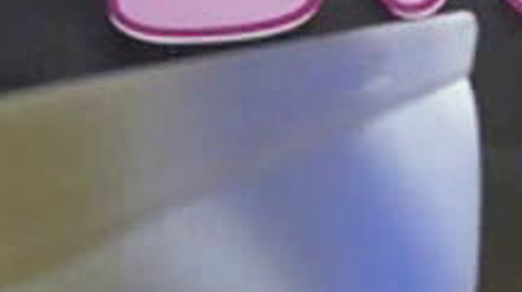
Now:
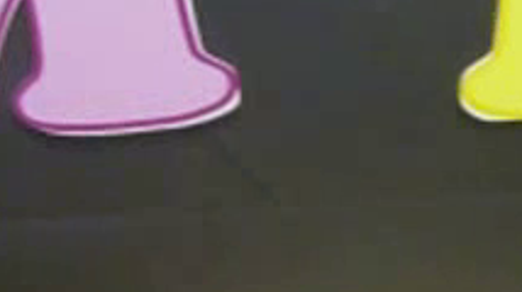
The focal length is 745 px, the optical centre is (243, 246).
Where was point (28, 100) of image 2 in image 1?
out of view
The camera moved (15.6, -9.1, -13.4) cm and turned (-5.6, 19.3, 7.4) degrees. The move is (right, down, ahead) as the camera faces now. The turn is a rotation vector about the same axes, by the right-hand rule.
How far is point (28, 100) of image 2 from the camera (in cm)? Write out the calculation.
In image 1: out of view, so can't triangulate
Depth ≈ 48.7 cm
